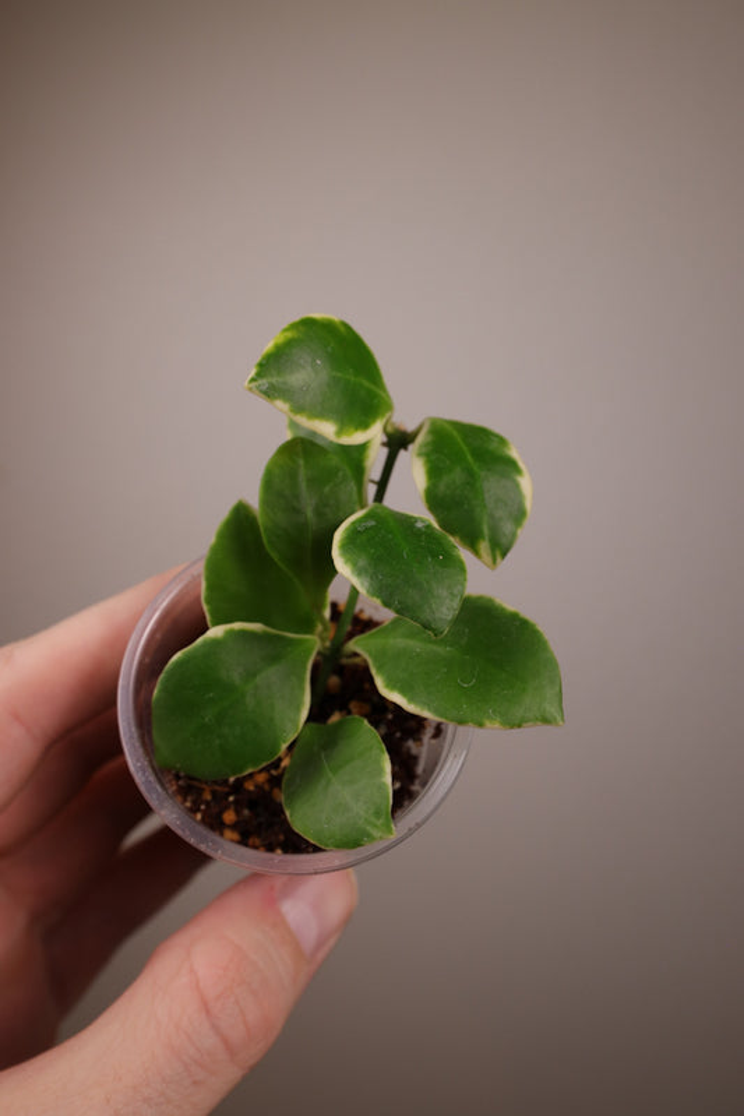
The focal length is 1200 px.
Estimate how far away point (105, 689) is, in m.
0.258
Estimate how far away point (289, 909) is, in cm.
22.3
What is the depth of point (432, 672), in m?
0.186
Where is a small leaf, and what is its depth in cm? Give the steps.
Pixel: (469, 666)
Opposite edges: (349, 647), (559, 680)
Apparent size = sqrt((559 - 349)**2 + (680 - 647)**2) = 213 px
True size ~ 3.3 cm
Distance = focal length * true size / apparent size = 1200 * 3.3 / 213 = 18.6 cm
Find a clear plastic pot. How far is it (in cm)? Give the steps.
Pixel: (136, 738)
Opposite edges: (122, 668), (404, 838)
Apparent size = sqrt((404 - 122)**2 + (838 - 668)**2) = 329 px
True size ~ 6.0 cm
Distance = focal length * true size / apparent size = 1200 * 6.0 / 329 = 21.9 cm
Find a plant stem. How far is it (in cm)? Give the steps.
Pixel: (352, 597)
Opposite edges: (316, 700), (399, 429)
Apparent size = sqrt((399 - 316)**2 + (700 - 429)**2) = 283 px
True size ~ 4.5 cm
Distance = focal length * true size / apparent size = 1200 * 4.5 / 283 = 19.1 cm
